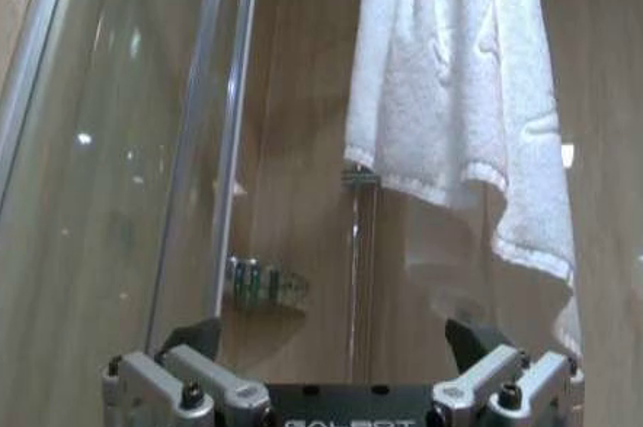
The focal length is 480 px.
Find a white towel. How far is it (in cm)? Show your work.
Position in the image: (453, 114)
Edges: (350, 105), (552, 79)
Span in pixels = sqrt((552 - 350)**2 + (105 - 79)**2) = 204 px
Real span ~ 26.1 cm
Depth = focal length * real span / span in pixels = 480 * 26.1 / 204 = 61.4 cm
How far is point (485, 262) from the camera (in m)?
0.62
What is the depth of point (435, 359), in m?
1.27
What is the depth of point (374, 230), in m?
1.46
